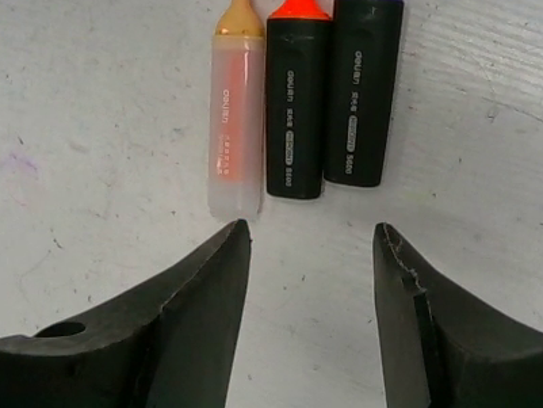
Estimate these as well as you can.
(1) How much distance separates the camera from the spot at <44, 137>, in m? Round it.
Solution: The camera is separated from the spot at <44, 137> by 0.29 m.
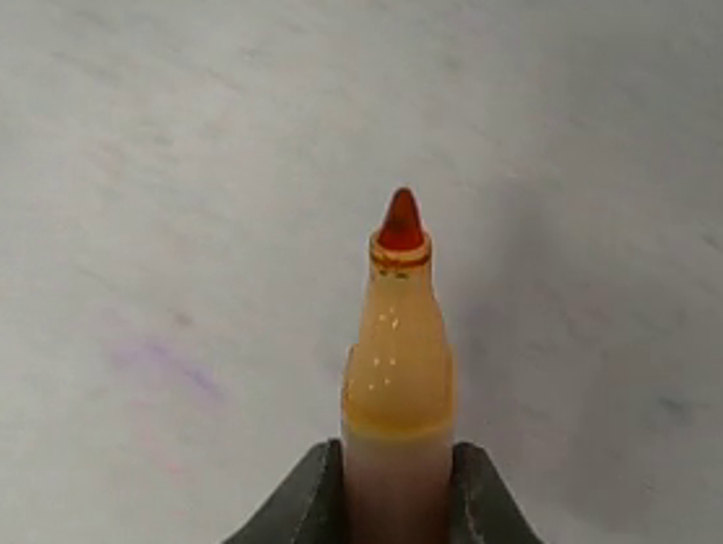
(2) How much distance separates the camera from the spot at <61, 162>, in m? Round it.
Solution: The camera is separated from the spot at <61, 162> by 0.21 m.
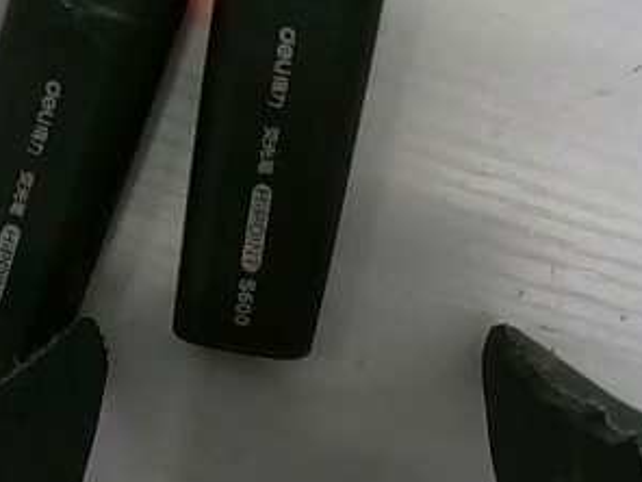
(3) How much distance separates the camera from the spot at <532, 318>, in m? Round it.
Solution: The camera is separated from the spot at <532, 318> by 0.15 m.
